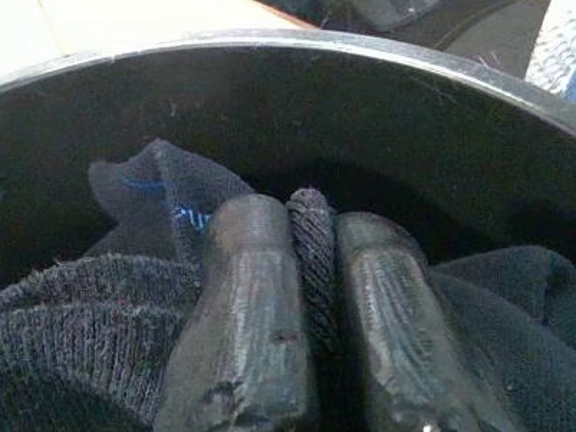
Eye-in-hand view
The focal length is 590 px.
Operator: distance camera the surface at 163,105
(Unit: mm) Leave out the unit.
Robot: 228
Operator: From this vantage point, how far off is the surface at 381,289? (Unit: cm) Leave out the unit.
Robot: 6.7
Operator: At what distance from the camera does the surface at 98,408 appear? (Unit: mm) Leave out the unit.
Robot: 78
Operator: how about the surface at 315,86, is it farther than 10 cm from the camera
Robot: Yes
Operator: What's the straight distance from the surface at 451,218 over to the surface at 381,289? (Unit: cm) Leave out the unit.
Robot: 14.7
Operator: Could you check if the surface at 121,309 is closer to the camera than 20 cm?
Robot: Yes
